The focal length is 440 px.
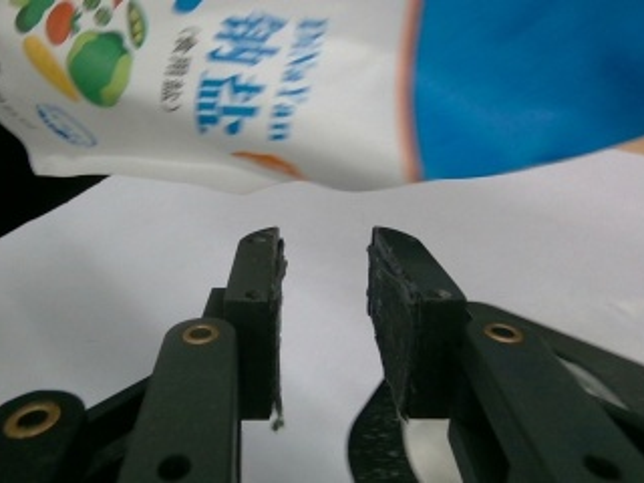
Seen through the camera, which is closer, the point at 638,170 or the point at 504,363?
the point at 504,363

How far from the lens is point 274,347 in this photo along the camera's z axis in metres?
0.08

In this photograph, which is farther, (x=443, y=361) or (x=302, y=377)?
(x=302, y=377)

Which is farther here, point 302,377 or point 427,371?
point 302,377

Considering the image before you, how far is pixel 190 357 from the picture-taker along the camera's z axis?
0.211 feet

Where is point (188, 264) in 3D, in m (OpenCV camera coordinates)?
(-0.096, 0.017, 0.307)

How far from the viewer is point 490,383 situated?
63mm

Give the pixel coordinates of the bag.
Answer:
[288,91]

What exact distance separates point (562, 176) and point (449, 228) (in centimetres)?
9.5

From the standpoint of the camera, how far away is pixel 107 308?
286 mm

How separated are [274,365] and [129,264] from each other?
0.902 ft

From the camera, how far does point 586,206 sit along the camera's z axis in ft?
0.96

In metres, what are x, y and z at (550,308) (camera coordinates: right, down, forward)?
(0.120, 0.036, 0.239)

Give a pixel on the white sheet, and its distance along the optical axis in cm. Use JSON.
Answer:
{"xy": [67, 292], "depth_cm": 30.3}

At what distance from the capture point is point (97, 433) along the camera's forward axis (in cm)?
6.0

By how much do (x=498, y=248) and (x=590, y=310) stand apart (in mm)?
60

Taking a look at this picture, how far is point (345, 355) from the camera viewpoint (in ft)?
0.77

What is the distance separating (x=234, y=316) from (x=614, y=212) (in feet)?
0.95

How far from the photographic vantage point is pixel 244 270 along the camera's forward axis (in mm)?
86
